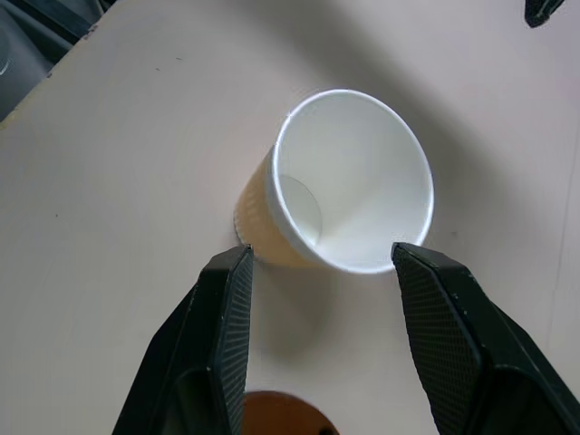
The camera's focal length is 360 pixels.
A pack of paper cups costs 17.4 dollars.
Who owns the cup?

I can't tell from the photo who owns the cup.

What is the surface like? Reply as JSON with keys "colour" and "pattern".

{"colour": "off-white", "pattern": "plain"}

Tell me the distance from the viewpoint to the loose cup at column 349, row 182. Answer in centimetres. Tell me briefly.

It's about 18.8 cm away.

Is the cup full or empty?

Empty

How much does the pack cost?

17.4 dollars

